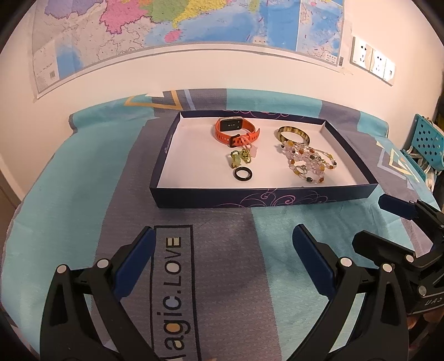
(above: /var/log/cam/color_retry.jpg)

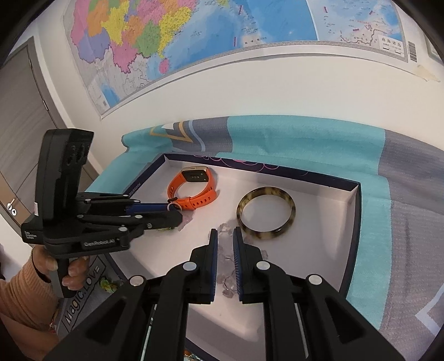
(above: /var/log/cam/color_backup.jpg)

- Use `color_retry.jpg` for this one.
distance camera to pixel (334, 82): 334 mm
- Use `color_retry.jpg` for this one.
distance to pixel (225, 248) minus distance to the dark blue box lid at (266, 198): -23 mm
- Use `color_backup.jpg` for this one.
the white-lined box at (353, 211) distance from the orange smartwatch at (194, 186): 200 mm
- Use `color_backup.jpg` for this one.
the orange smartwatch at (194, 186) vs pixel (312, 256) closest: pixel (312, 256)
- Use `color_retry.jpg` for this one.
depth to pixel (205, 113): 290 mm
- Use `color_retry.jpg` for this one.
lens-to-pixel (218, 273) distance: 130 mm
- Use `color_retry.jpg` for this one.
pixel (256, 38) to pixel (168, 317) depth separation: 174 mm
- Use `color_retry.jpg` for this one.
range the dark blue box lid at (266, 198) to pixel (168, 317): 145 mm
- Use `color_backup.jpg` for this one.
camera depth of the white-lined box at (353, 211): 127 mm
